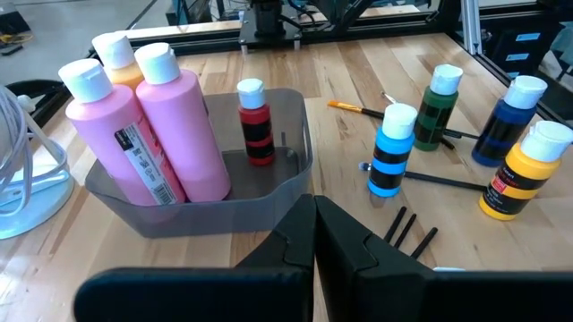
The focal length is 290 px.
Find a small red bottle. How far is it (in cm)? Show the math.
Pixel: (253, 108)
Edges: (242, 123), (270, 119)
Size in the image = √((270 − 242)² + (123 − 119)²) = 28 px
Real size ≈ 3.0 cm
Distance = focal length × real size ÷ size in the image = 290 × 3.0 ÷ 28 = 31.1 cm
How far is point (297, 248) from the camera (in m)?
0.067
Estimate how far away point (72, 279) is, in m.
0.265
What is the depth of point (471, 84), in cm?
44.9
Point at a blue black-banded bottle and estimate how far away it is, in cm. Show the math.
Pixel: (395, 135)
Edges: (375, 147), (409, 153)
Size in the image = √((409 − 375)² + (153 − 147)²) = 35 px
Real size ≈ 3.1 cm
Distance = focal length × real size ÷ size in the image = 290 × 3.1 ÷ 35 = 25.7 cm
